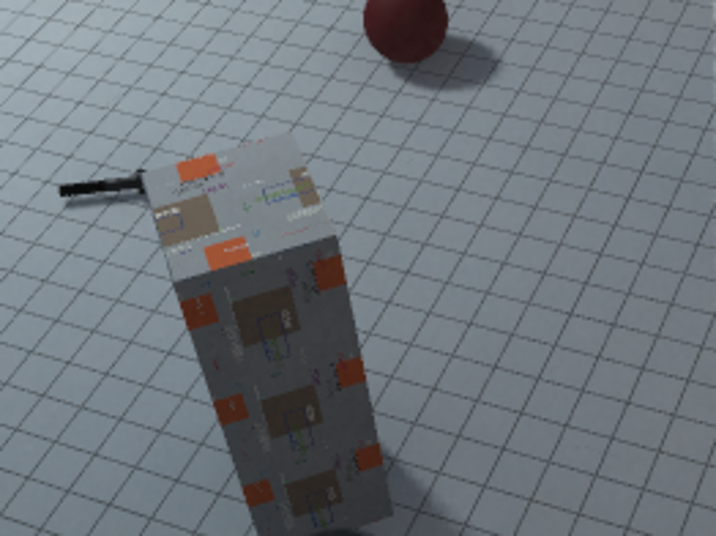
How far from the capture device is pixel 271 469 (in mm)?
630

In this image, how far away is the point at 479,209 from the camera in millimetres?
833

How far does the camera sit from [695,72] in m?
0.900

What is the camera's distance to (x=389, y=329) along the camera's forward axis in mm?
773

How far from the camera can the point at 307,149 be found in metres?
0.894
